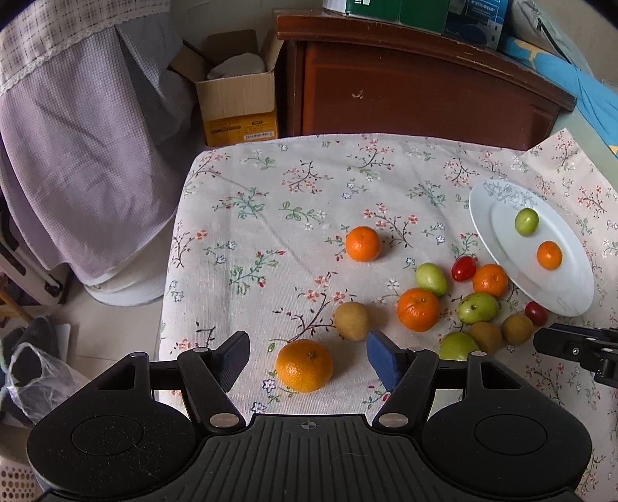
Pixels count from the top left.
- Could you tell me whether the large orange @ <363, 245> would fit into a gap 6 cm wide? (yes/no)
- yes
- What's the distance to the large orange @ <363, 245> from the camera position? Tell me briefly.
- Estimated at 22.9 cm.
